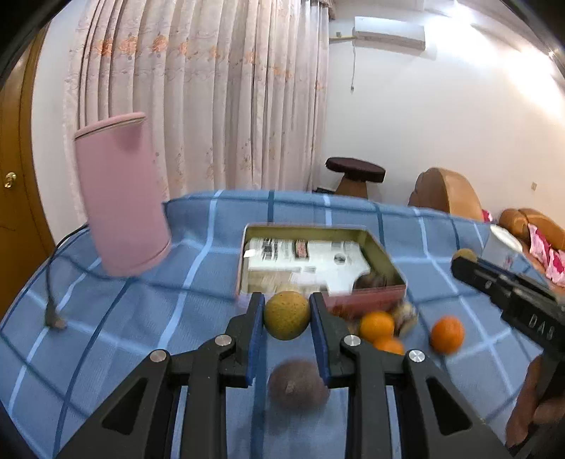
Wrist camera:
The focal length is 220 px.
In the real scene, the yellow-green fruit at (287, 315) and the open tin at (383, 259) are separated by 0.23 meters, point to point.
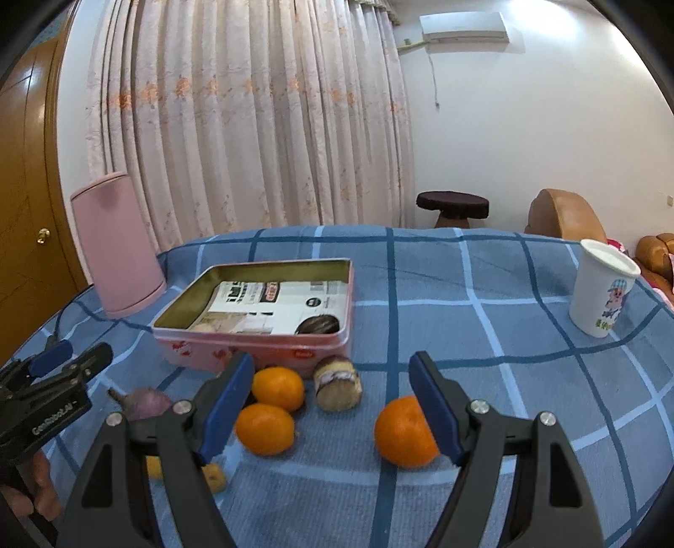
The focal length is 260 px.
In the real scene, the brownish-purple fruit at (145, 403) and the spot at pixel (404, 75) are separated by 2.85 meters, point to point.
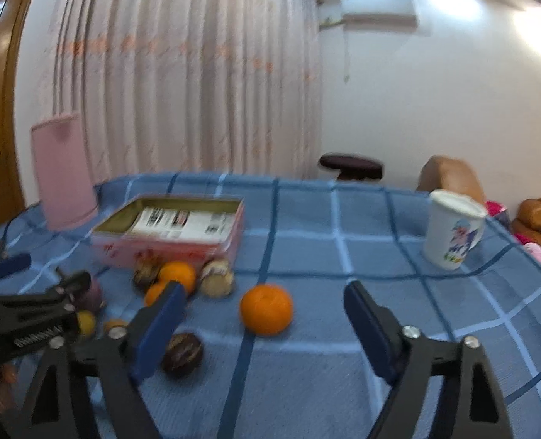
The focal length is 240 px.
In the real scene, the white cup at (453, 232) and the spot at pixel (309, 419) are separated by 0.29 meters, point to point.
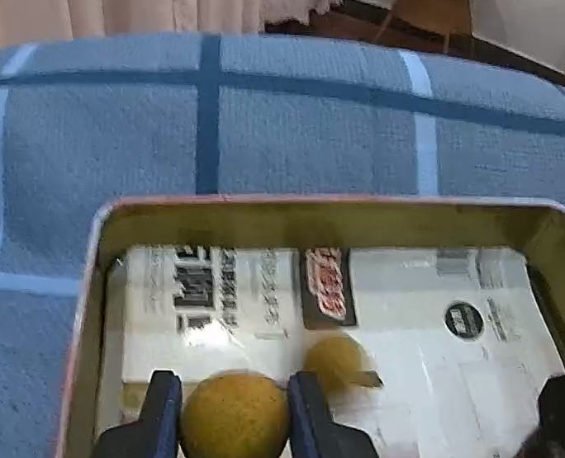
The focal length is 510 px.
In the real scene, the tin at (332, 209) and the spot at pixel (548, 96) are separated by 0.16 meters, point to point.
